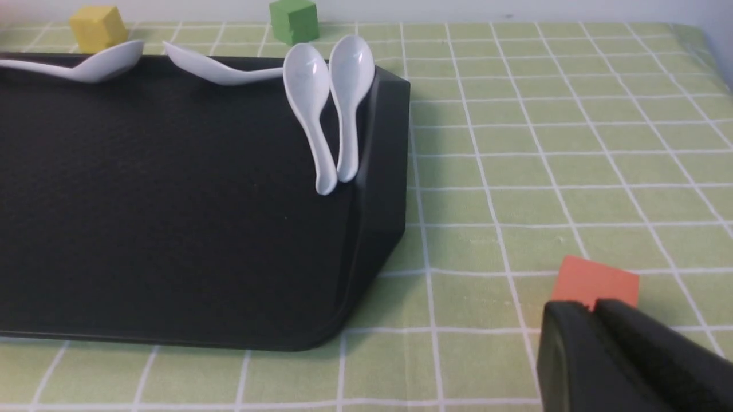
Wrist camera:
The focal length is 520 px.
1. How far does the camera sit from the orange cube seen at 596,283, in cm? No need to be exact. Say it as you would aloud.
twenty-seven centimetres
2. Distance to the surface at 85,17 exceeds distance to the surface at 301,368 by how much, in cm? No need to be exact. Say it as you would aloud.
twenty-four centimetres
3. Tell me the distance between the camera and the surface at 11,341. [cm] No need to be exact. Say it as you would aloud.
twenty-seven centimetres
